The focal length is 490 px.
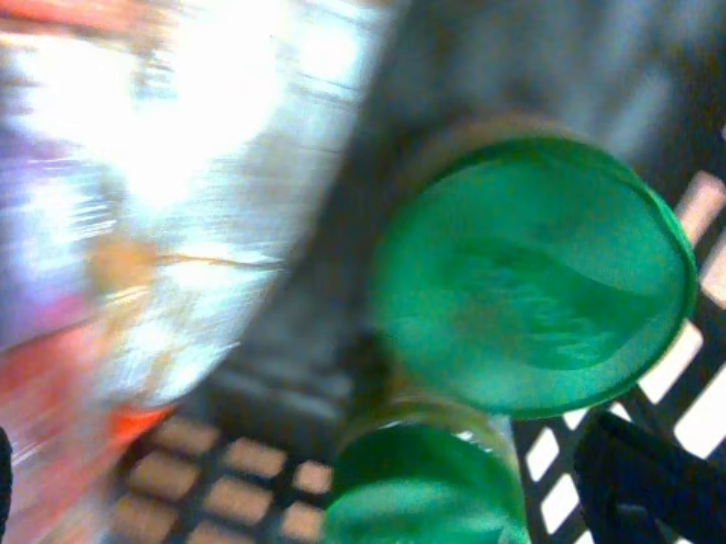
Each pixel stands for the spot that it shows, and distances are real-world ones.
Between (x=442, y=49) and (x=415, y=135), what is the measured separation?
0.099 feet

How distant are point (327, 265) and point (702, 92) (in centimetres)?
14.2

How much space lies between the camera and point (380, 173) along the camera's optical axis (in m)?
0.19

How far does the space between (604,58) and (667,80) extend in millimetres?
21

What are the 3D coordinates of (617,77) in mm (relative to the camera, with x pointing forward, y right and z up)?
(166, 83, 63)

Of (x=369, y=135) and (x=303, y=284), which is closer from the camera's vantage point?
(x=369, y=135)

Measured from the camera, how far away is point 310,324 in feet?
0.74

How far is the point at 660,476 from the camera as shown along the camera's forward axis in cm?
7.6

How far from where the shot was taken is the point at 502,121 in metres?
0.17

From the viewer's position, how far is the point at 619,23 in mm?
159

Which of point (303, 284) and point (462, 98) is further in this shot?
point (303, 284)

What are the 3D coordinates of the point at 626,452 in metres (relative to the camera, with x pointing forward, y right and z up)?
(0.083, 0.043, -0.029)

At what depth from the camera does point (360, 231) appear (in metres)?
0.20

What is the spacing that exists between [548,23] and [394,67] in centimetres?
5.1

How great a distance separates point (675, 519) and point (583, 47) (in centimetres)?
14.3

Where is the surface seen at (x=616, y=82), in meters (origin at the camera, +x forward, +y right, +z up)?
(0.166, 0.082, 0.062)

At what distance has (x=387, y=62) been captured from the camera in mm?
175

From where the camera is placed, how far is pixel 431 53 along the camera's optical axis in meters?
0.17

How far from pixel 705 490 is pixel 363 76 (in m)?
0.15

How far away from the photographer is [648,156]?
6.75 inches
